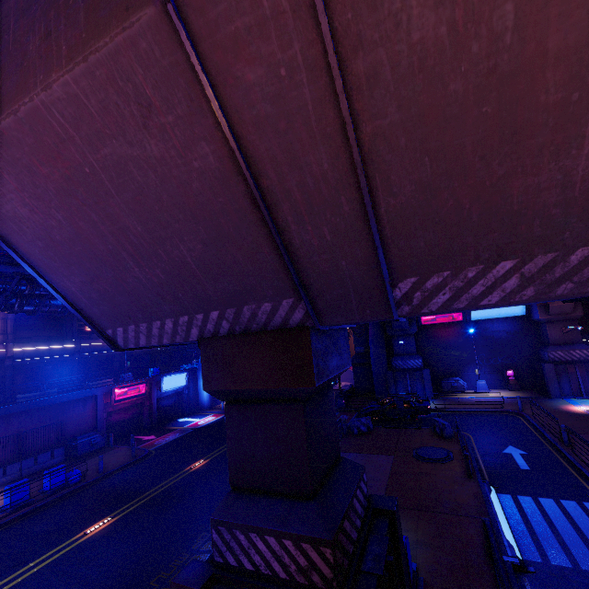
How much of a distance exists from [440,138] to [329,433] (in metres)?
6.53

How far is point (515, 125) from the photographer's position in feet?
10.1

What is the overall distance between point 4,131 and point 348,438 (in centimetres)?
2138

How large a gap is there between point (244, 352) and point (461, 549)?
32.6 feet

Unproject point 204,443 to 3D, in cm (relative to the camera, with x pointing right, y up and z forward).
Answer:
(-693, -1147, 2273)

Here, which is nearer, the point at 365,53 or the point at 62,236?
the point at 365,53

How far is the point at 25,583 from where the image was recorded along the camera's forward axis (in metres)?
10.2

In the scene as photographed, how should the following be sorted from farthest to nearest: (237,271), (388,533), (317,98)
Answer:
(388,533) > (237,271) > (317,98)

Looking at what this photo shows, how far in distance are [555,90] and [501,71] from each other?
1.83 ft

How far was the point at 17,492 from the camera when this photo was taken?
14.9 meters

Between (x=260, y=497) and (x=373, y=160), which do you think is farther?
(x=260, y=497)

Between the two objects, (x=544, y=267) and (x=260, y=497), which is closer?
(x=544, y=267)

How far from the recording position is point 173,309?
248 inches

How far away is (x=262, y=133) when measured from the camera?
12.0 feet

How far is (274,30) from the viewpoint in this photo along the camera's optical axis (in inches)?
118

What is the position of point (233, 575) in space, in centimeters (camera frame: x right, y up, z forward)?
(-122, -560, 586)

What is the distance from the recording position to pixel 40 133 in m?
4.32

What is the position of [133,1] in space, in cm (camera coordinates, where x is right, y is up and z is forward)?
(-177, 323, 324)

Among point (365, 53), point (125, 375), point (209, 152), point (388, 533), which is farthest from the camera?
point (125, 375)

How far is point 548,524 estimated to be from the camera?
10.4m

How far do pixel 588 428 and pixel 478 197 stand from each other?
2265 centimetres

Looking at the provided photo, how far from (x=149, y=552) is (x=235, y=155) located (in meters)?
14.4

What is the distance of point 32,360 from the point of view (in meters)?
25.4
